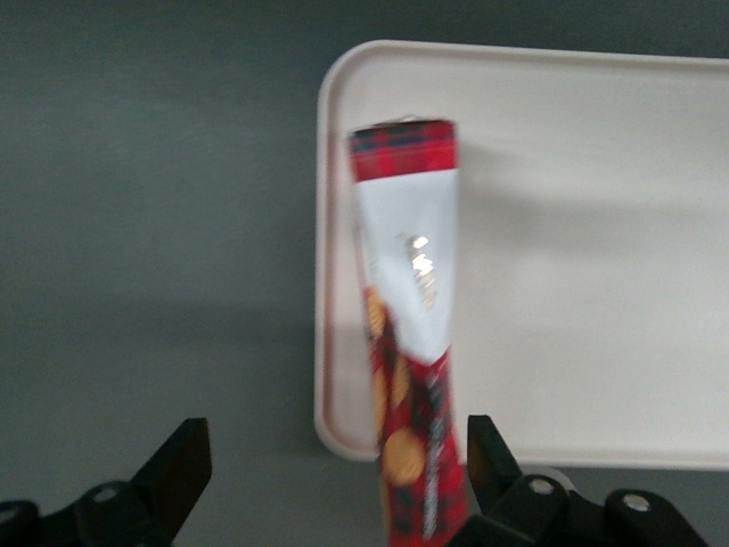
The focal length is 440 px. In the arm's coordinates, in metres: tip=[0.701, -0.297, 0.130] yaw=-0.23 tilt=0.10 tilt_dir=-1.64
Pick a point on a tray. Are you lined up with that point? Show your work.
Tray: pixel (590, 325)
Spot straight below the gripper: (344, 311)
Error right in the image ≈ 0.160 m
Error up in the image ≈ -0.014 m
Image right, in the arm's axes = (cos(yaw), sin(yaw)) = (cos(-0.23), sin(-0.23)) = (0.974, -0.228)
Image up, in the arm's axes = (-sin(yaw), cos(yaw)) = (0.228, 0.974)
Move = error right × image right + error up × image up = 0.160 × (0.974, -0.228) + (-0.014) × (0.228, 0.974) = (0.153, -0.050) m
New position = tip + move = (0.701, -0.297) + (0.153, -0.050) = (0.854, -0.347) m
Distance to move = √(0.153² + (-0.050)²) = 0.161 m
Lined up (within 0.02 m)? 0.161 ≥ 0.02, so no
